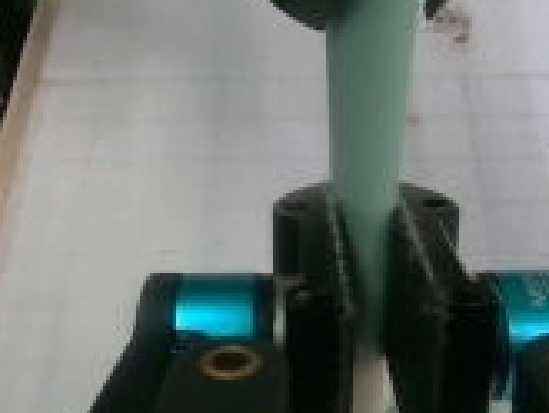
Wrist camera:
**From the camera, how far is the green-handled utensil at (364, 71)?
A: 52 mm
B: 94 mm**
B

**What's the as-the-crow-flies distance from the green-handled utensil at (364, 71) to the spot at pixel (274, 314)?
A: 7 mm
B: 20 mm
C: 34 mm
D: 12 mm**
C

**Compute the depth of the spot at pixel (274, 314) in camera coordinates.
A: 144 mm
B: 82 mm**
B

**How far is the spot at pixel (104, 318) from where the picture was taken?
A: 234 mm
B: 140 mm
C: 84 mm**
A

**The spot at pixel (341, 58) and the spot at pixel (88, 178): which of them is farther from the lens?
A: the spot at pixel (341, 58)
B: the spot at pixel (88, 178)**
B

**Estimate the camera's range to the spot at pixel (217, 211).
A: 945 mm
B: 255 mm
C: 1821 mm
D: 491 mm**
B

